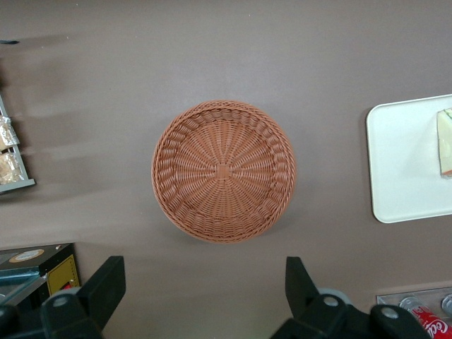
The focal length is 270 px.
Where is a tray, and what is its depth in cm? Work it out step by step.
Location: (402, 162)
Edges: (408, 101), (416, 219)
Span in pixels = sqrt((416 - 408)^2 + (219 - 101)^2) = 118 px
Physical span ≈ 26.6 cm
Distance = focal length * physical span / span in pixels = 270 * 26.6 / 118 = 60.9 cm
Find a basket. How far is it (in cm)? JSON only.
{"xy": [224, 171], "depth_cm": 60.1}
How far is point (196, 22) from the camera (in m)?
0.574
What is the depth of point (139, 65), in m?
0.585
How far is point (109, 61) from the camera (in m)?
0.583
